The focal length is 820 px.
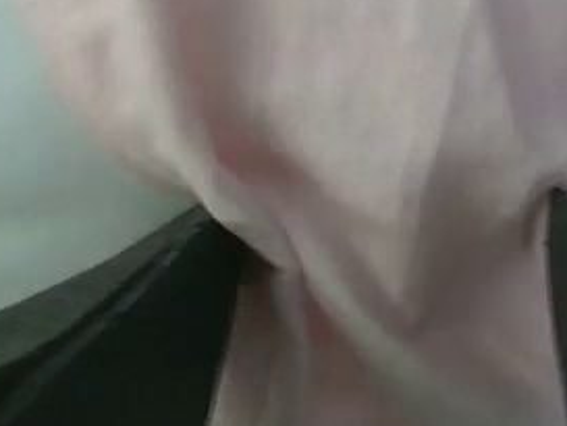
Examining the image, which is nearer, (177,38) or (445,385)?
(177,38)

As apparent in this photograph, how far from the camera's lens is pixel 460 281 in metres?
0.149

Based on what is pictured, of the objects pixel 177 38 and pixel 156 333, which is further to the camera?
pixel 177 38

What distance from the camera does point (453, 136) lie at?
13.3 cm

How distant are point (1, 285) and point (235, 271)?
49mm

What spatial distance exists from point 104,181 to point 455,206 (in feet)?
0.212

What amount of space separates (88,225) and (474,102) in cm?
7.7

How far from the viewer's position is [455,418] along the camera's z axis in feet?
0.536

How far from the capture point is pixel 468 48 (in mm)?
130

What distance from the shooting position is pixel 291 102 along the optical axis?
0.137 m

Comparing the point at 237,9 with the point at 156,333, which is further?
the point at 237,9

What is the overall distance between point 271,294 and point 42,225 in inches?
1.87

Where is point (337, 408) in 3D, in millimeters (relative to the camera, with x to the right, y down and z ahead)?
(11, 37, 160)

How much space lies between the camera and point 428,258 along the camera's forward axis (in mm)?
143

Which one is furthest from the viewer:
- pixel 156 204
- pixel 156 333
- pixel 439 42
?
pixel 156 204

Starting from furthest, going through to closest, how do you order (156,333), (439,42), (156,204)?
(156,204)
(439,42)
(156,333)

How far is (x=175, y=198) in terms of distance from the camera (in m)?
0.152

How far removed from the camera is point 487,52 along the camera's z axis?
0.130 m

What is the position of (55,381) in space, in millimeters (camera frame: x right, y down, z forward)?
(-21, 15, 83)

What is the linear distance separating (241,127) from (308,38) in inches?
0.74

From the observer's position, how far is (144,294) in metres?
0.106

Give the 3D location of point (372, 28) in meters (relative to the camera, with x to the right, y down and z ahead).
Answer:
(0.015, -0.030, 0.132)

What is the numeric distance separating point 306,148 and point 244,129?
0.43 inches
